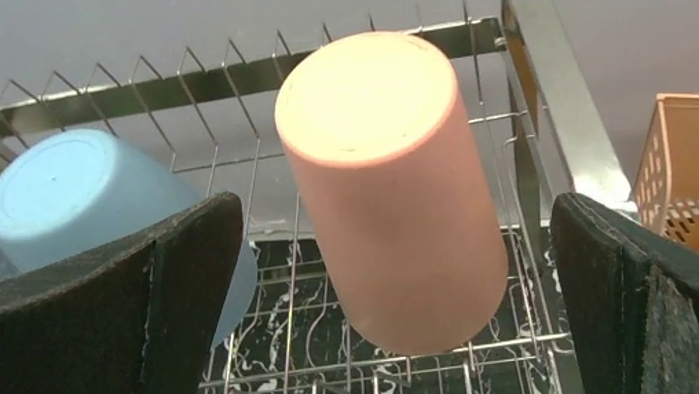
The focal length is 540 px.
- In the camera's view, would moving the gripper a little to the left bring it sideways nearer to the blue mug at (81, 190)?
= yes
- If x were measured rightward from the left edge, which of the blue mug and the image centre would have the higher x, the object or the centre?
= the centre
